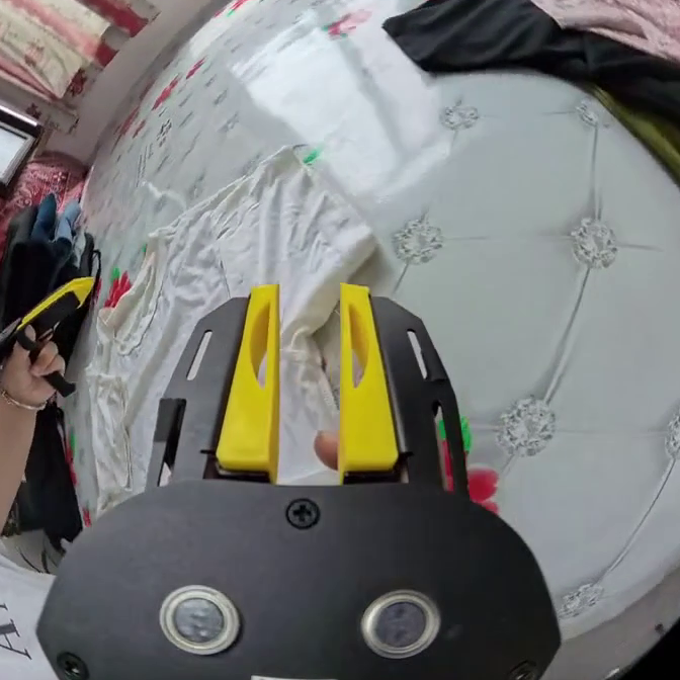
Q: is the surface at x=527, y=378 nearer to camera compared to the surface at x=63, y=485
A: yes
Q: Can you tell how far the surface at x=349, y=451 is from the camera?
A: The camera is 2.7 in from the surface at x=349, y=451.
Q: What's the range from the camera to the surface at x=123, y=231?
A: 21.4 in.
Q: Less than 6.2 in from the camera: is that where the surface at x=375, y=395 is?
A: yes
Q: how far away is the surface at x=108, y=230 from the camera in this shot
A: Estimated at 24.3 in.
